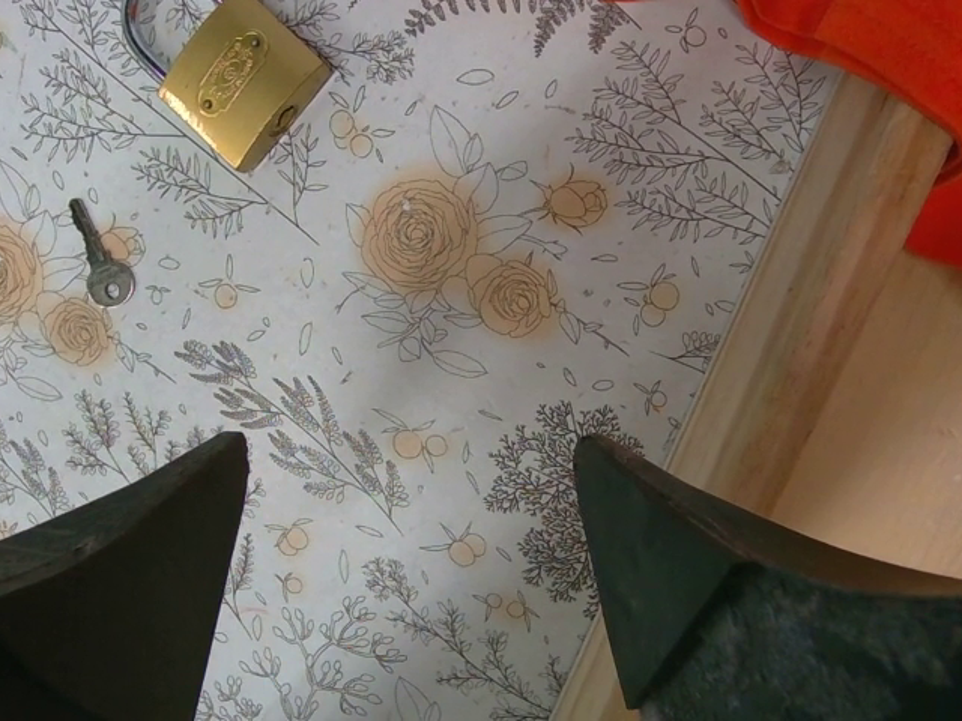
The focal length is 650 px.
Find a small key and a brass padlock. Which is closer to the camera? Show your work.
Small key: at (113, 284), depth ≈ 25.3 cm
Brass padlock: at (245, 78), depth ≈ 21.8 cm
Compare the depths: 21.8 < 25.3
Answer: brass padlock
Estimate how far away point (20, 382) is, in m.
0.266
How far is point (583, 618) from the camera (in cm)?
24.8
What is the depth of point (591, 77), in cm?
21.9
